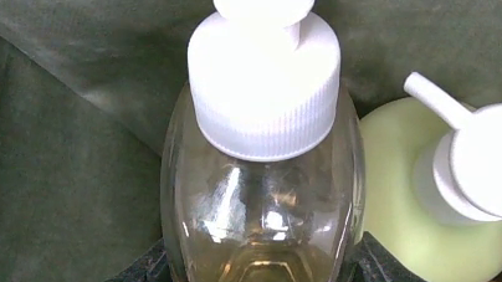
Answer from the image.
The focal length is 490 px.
**Distance, please: fingertips to the flip-cap bottle at 261,251. (Unit: millimetres) Answer in JSON.**
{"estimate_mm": 50}

**Relative to my fingertips, how far to the side is the pump bottle at 457,189 (millimetres)? Answer in JSON. Count left as positive.**
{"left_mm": -50}

**please estimate depth for the pump bottle at 457,189
(Unit: millimetres) Answer in JSON.**
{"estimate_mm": 126}

